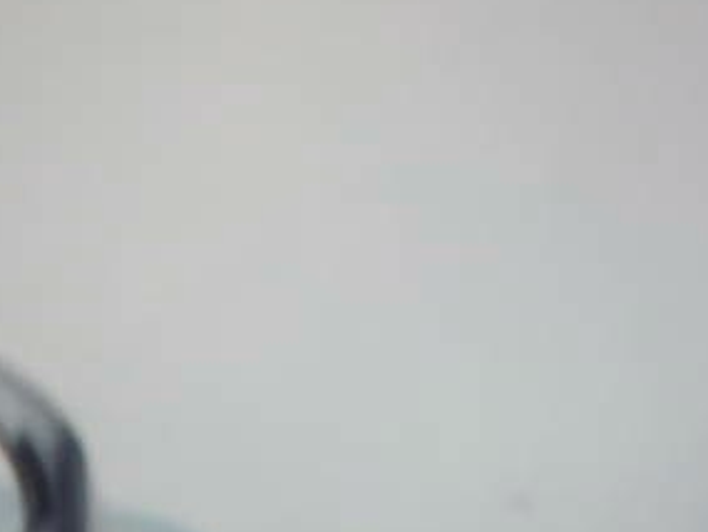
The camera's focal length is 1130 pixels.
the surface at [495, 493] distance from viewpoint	17.8 centimeters
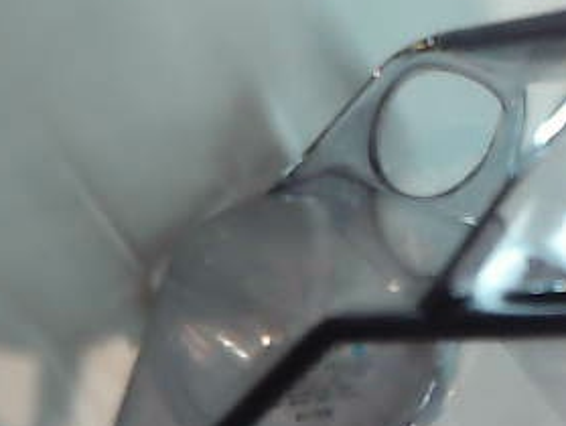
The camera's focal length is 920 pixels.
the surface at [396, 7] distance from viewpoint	18.5 centimeters
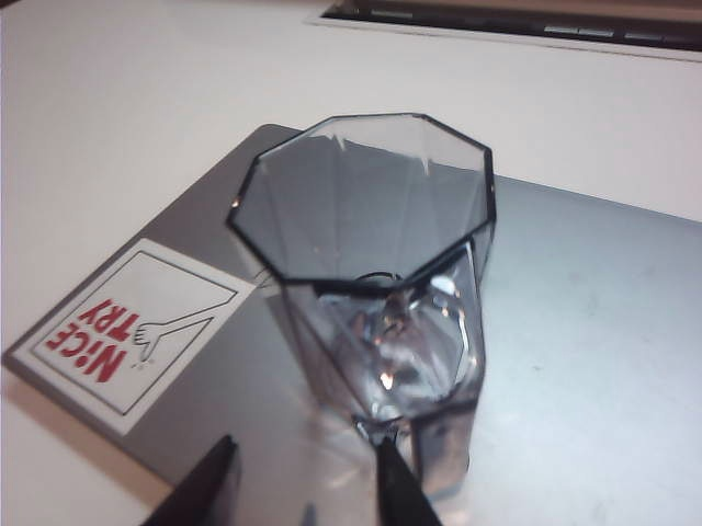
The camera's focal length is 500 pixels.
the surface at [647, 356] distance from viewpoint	21.1 centimeters
